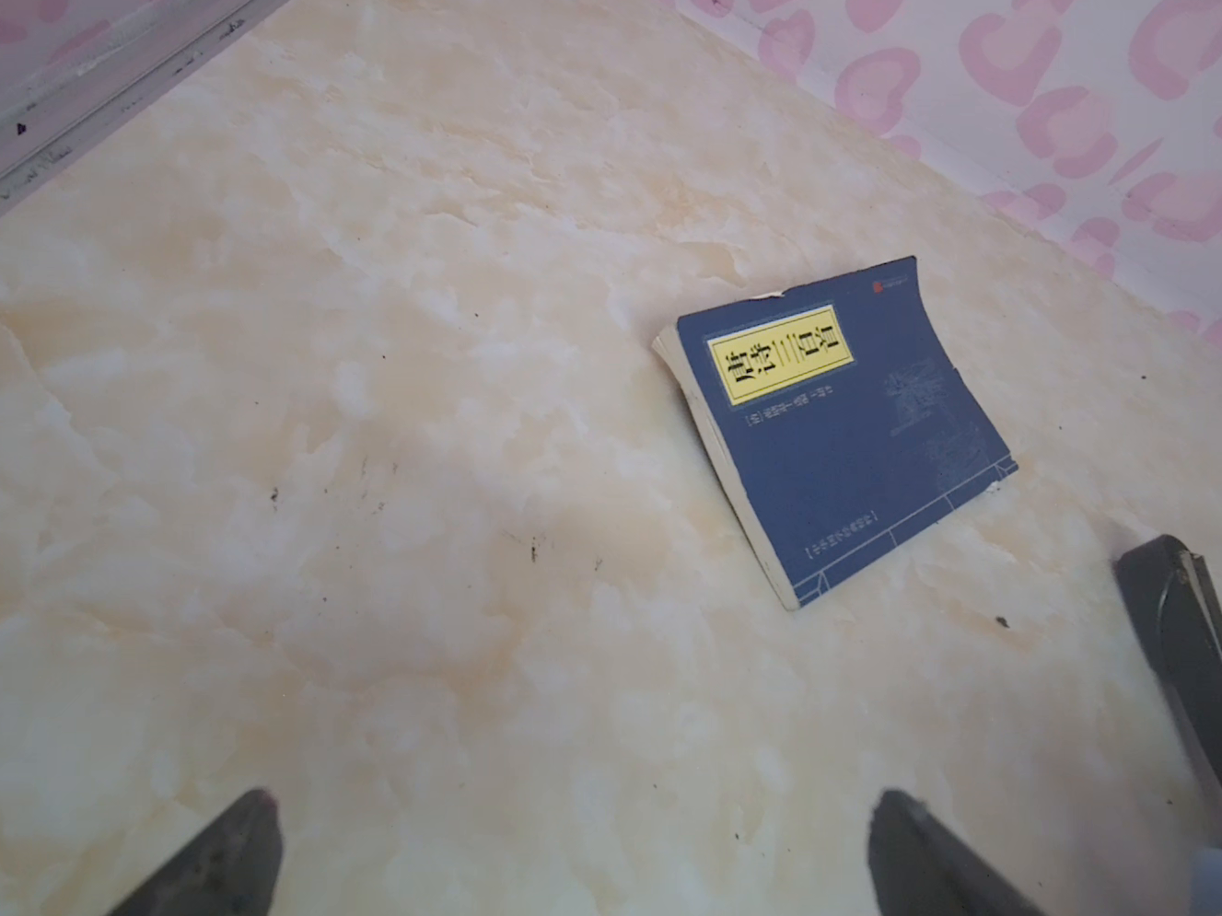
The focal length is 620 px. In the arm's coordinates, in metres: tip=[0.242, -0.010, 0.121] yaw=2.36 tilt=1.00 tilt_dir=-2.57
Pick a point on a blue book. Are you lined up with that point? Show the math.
Blue book: at (853, 441)
Where the gripper would land if lowered vertically: (441, 836)
Gap right in the image ≈ 0.184 m
Gap up in the image ≈ 0.157 m
Image right, in the arm's axes = (cos(yaw), sin(yaw)) = (cos(2.36), sin(2.36)) = (-0.710, 0.704)
Image up, in the arm's axes = (-sin(yaw), cos(yaw)) = (-0.704, -0.710)
Move = gap right · image right + gap up · image up = 0.184 · (-0.710, 0.704) + 0.157 · (-0.704, -0.710) = (-0.241, 0.018) m
Goal = tip + move = (0.242, -0.010) + (-0.241, 0.018) = (0.001, 0.008) m
Distance to move = √((-0.241)² + 0.018²) = 0.242 m
Lined up (within 0.02 m)? 0.242 ≥ 0.02, so no
